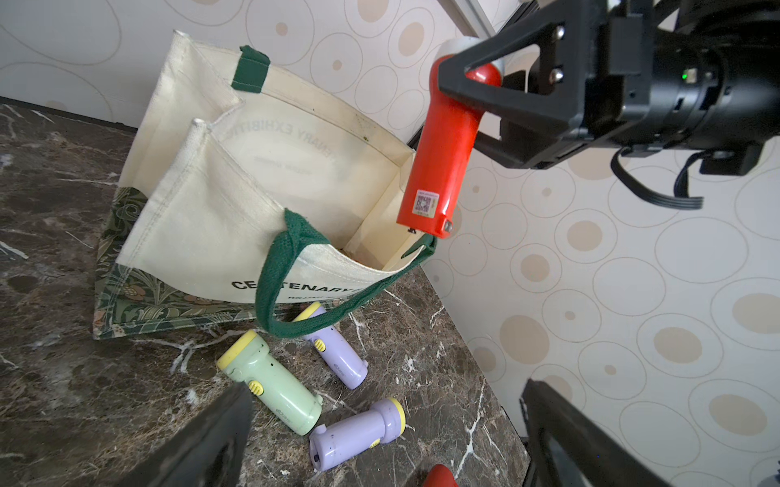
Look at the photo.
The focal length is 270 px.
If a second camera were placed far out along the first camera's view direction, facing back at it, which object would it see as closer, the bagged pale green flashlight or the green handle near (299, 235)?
the bagged pale green flashlight
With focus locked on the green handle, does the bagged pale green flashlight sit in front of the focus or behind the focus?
behind the focus
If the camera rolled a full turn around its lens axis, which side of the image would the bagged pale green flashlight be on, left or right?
left
